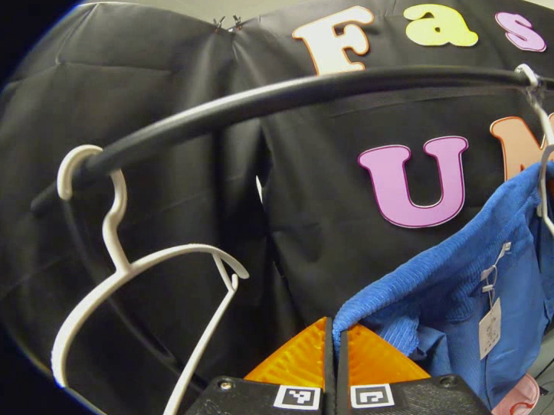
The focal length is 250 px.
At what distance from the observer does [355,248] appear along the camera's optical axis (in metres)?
0.723

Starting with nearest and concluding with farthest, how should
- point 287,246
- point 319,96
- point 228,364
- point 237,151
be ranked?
1. point 319,96
2. point 228,364
3. point 237,151
4. point 287,246

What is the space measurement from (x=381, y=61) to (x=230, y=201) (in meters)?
0.586

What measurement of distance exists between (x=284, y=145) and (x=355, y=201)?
0.284 metres

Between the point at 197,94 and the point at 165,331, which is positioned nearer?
the point at 165,331

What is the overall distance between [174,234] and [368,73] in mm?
464

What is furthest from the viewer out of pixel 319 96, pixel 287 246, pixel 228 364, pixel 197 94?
pixel 287 246

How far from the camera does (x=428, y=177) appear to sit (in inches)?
22.09

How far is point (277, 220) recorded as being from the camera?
77.2 cm

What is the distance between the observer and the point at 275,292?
0.772 metres

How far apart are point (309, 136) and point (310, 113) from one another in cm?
7.7

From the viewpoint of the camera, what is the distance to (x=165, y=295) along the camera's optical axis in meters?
0.412

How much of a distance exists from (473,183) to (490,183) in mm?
56

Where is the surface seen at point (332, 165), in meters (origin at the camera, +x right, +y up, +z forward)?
(0.155, 0.137, 0.679)

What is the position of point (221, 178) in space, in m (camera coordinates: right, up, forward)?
(-0.142, 0.080, 0.601)

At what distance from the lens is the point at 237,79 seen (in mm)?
693

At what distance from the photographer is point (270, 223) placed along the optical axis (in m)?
0.771

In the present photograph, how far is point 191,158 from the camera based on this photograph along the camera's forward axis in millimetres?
533

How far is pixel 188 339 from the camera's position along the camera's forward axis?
0.412m

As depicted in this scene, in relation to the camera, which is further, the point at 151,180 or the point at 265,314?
the point at 265,314

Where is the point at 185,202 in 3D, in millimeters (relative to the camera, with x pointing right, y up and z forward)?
(-199, 12, 506)

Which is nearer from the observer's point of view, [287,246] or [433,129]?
[433,129]

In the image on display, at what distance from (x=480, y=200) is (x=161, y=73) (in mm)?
919
